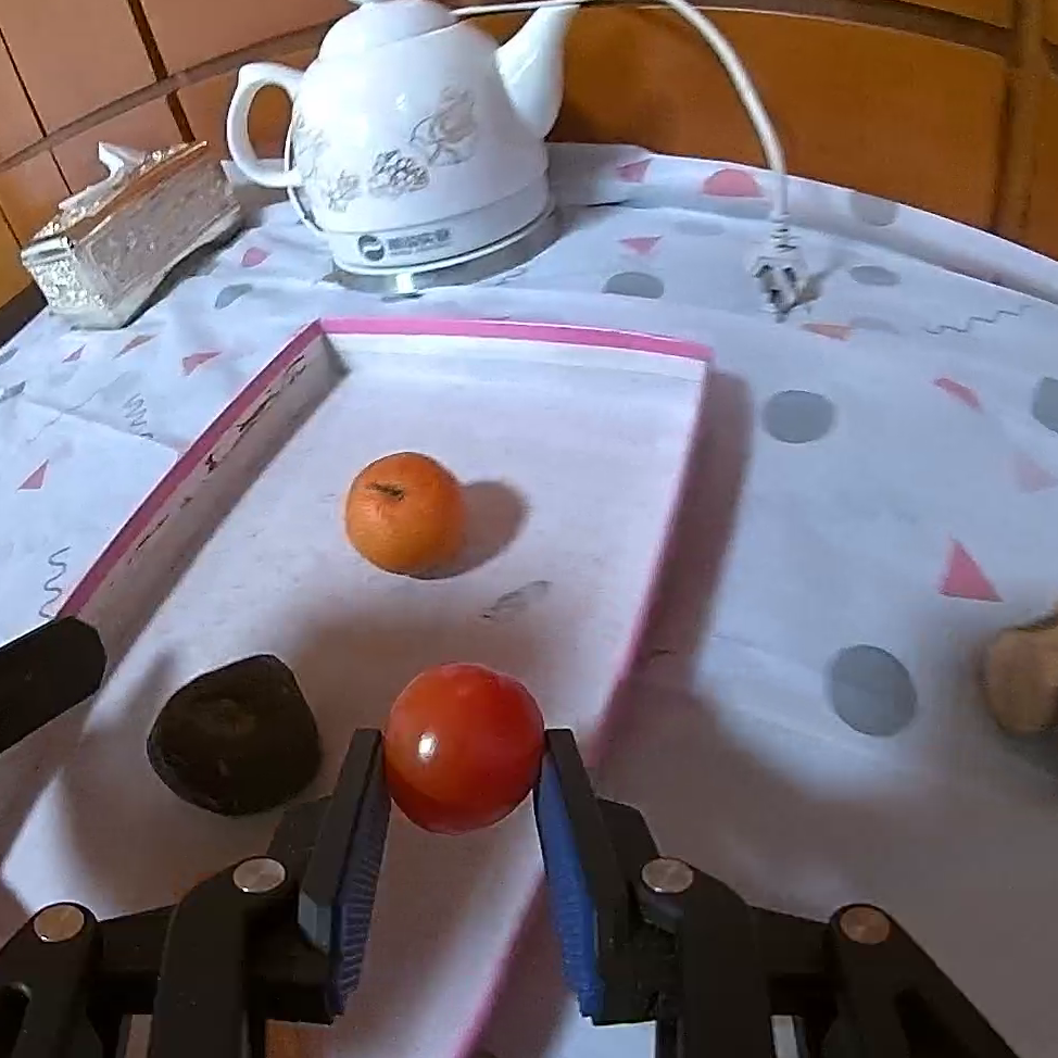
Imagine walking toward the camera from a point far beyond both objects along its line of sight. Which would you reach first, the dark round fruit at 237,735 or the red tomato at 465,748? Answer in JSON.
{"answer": "the dark round fruit"}

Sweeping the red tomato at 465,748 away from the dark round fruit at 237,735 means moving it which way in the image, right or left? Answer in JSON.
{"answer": "right"}

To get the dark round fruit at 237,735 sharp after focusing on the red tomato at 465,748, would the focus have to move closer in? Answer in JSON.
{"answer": "no"}

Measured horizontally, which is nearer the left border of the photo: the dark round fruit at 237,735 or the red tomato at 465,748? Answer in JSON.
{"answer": "the dark round fruit"}

